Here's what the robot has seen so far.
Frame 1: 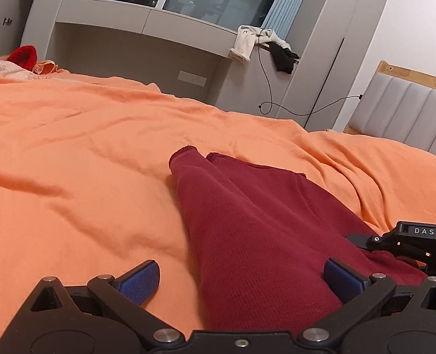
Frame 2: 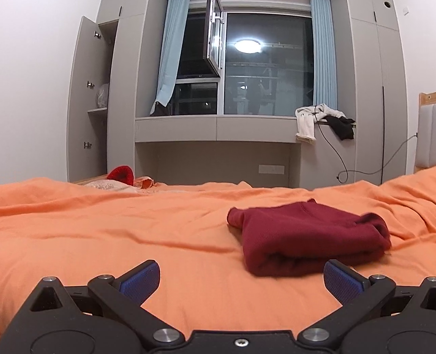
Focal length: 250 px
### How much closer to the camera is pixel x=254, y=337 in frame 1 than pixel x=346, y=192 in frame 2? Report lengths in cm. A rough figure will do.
70 cm

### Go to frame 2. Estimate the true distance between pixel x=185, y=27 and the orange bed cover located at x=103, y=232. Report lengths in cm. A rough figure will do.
258 cm

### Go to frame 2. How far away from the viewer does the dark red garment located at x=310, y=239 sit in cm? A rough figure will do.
29 cm

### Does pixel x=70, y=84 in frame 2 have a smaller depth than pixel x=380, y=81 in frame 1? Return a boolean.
False

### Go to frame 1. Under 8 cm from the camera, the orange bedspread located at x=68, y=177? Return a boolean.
False

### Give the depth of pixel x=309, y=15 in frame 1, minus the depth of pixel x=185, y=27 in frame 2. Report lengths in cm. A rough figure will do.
-65 cm

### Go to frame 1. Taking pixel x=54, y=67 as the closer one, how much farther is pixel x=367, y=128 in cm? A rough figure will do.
31 cm

